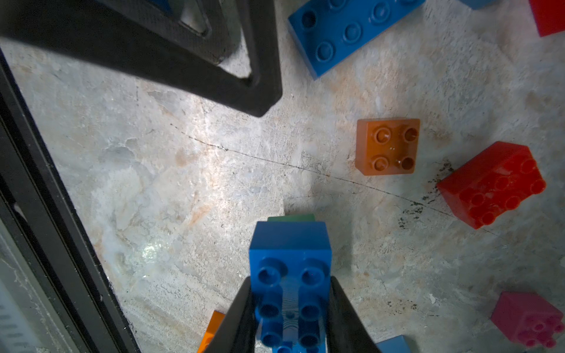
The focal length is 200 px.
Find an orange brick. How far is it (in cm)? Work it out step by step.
Pixel: (387, 138)
Endpoints: (387, 120), (387, 174)
Apparent span = 174 - 120 = 54 px
True span ≈ 3.1 cm
Distance from the camera = focal length * true span / apparent span = 200 * 3.1 / 54 = 11.5 cm
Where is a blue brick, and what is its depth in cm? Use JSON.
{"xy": [332, 26], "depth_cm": 10.3}
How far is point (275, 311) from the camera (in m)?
0.08
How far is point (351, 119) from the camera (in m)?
0.14
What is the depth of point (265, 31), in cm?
6.6
